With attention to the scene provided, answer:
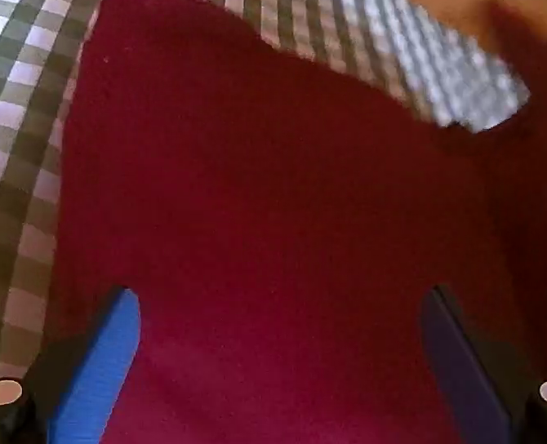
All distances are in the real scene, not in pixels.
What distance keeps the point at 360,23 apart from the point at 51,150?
326 millimetres

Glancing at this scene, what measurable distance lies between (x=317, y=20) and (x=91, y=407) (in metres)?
0.376

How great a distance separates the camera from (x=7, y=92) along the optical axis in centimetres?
20.5

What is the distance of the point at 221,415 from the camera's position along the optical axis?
16.7 cm

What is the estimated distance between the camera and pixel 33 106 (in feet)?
0.689

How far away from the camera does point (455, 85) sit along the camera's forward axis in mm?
481

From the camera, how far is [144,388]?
0.160 m

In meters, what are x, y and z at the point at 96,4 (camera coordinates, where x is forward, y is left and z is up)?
(0.269, 0.108, 0.128)

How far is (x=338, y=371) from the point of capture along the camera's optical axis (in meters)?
0.200

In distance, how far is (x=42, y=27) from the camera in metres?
0.237

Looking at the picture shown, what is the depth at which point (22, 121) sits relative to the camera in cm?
20.3

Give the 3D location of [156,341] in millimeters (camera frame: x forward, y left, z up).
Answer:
(171, 41, -42)

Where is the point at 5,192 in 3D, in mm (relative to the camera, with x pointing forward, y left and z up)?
(180, 107, 9)

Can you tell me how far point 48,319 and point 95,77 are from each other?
0.119 m

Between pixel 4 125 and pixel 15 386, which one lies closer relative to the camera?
pixel 15 386

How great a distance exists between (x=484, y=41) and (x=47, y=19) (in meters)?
0.567

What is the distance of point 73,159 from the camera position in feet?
0.642

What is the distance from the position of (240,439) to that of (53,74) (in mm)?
187
